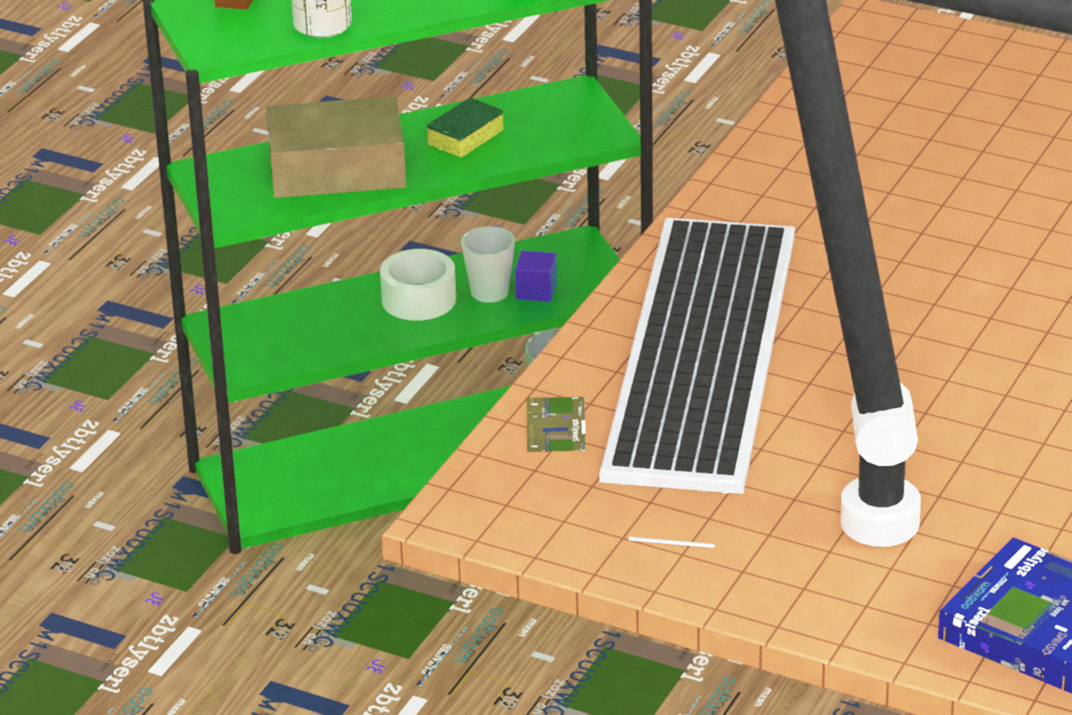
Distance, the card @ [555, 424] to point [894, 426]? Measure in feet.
Approximately 1.2 ft
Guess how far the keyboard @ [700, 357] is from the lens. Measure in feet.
Approximately 10.7 ft
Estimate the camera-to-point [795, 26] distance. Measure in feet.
Approximately 9.1 ft
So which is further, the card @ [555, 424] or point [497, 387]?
Point [497, 387]
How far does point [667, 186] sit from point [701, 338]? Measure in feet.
Approximately 6.6 ft
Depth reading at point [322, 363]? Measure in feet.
Approximately 14.7 ft
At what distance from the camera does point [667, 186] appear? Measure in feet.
Approximately 17.4 ft
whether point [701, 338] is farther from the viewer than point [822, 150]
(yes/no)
Yes
